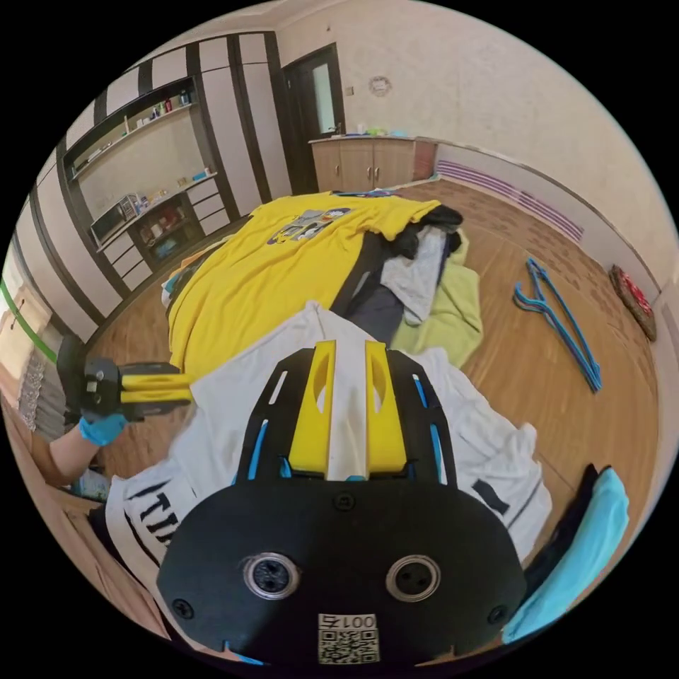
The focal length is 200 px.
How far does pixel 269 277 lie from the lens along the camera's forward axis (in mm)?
373

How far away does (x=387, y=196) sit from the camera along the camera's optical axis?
486 mm

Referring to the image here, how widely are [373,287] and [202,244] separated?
9.419 ft

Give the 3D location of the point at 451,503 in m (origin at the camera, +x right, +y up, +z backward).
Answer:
(0.032, -0.045, -0.041)

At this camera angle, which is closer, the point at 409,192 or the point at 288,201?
the point at 288,201

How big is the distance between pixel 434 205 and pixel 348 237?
0.678 feet

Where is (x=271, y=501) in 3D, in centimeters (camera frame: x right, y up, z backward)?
(-1.9, -4.3, -4.3)

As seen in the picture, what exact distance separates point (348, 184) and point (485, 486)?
88.81 inches

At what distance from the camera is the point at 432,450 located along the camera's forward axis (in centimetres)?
6.0

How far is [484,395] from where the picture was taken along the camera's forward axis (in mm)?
274

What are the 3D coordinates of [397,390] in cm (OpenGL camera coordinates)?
(2.5, -2.0, -8.3)

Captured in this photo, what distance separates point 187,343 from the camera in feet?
1.115

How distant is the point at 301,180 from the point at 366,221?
2.973m

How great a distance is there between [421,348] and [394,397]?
0.261 m

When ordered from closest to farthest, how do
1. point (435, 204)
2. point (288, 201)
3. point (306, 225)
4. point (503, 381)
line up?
point (503, 381)
point (435, 204)
point (306, 225)
point (288, 201)

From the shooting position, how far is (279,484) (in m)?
0.047

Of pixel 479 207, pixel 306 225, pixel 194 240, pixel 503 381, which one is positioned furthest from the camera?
pixel 194 240

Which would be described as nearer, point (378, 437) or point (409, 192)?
point (378, 437)

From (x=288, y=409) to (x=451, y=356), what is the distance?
0.320 meters

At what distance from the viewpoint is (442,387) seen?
0.269 m

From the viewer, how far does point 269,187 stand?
2247mm

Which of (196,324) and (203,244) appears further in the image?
(203,244)

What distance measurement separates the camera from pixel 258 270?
0.373 metres
